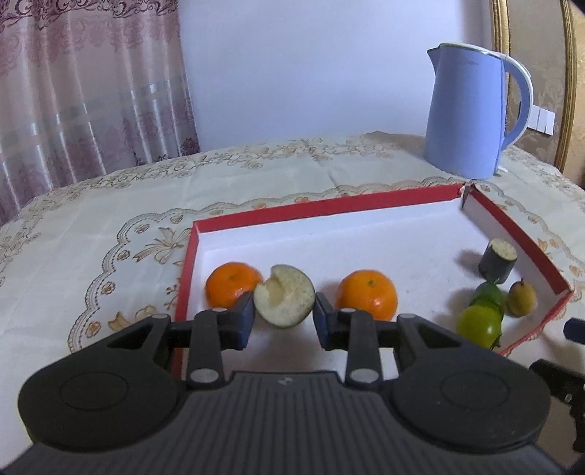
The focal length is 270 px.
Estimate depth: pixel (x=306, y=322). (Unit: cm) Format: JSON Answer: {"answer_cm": 18.6}
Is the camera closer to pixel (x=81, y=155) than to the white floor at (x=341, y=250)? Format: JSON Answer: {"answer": false}
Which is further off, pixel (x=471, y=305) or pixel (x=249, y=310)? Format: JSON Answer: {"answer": "pixel (x=471, y=305)"}
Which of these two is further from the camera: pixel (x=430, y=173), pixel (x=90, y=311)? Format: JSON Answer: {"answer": "pixel (x=430, y=173)"}
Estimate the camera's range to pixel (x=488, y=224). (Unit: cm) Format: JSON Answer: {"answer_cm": 24.5}
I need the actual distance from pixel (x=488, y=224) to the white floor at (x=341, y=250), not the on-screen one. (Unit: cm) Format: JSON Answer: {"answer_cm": 17.9}
